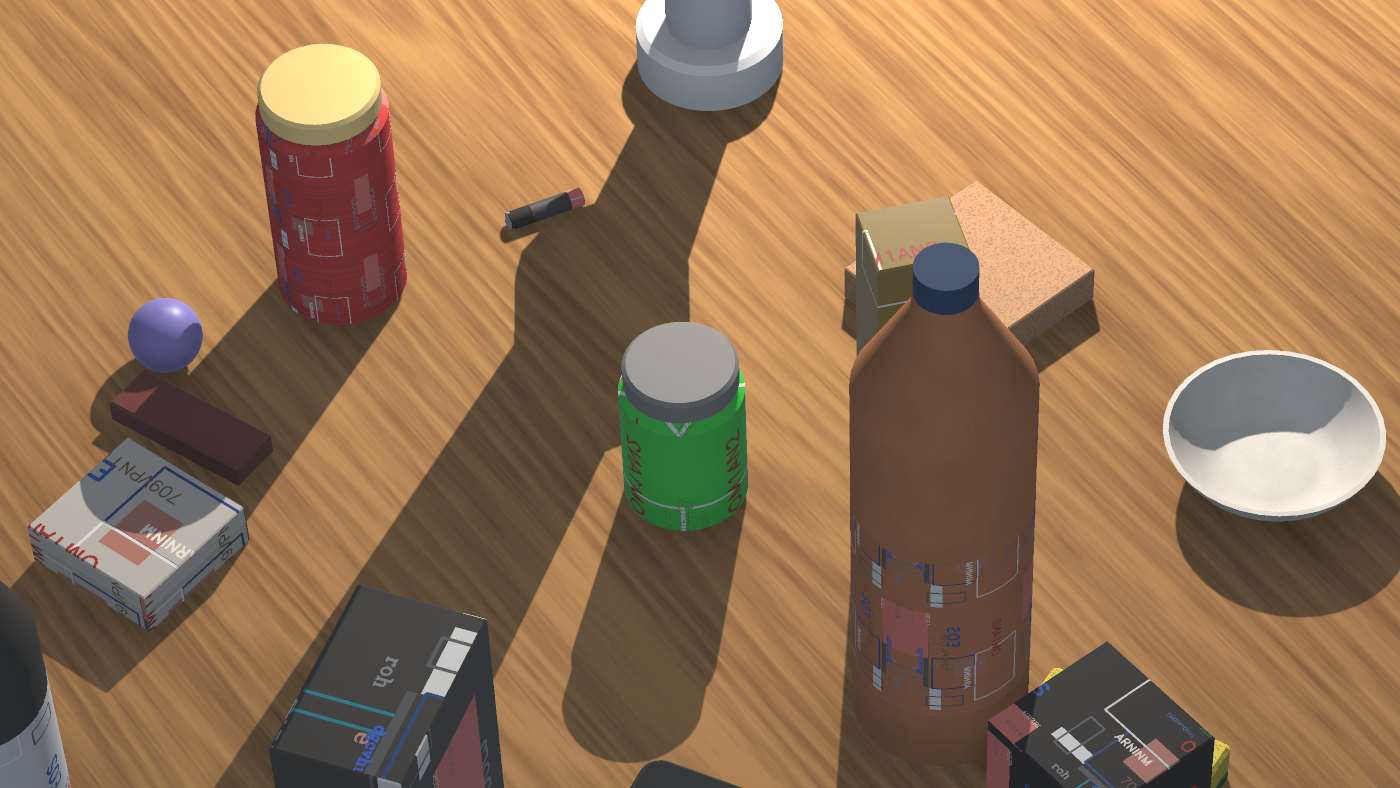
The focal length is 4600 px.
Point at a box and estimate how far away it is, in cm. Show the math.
Location: (139, 534)
Edge pixels: (69, 489), (208, 576)
Span in pixels = sqrt((208 - 69)^2 + (576 - 489)^2) = 164 px
Real span ≈ 8.7 cm
Distance = focal length * real span / span in pixels = 4600 * 8.7 / 164 = 244.0 cm
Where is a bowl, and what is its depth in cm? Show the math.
Location: (1274, 434)
Edge pixels: (1164, 436), (1385, 436)
Span in pixels = 1385 - 1164 = 221 px
Real span ≈ 11.3 cm
Distance = focal length * real span / span in pixels = 4600 * 11.3 / 221 = 235.2 cm
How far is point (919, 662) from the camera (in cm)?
221.3
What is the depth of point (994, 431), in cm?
210.0
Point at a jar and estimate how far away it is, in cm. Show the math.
Location: (331, 184)
Edge pixels: (266, 191), (396, 176)
Span in pixels = sqrt((396 - 266)^2 + (191 - 176)^2) = 131 px
Real span ≈ 6.9 cm
Distance = focal length * real span / span in pixels = 4600 * 6.9 / 131 = 242.3 cm
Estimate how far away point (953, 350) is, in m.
2.08
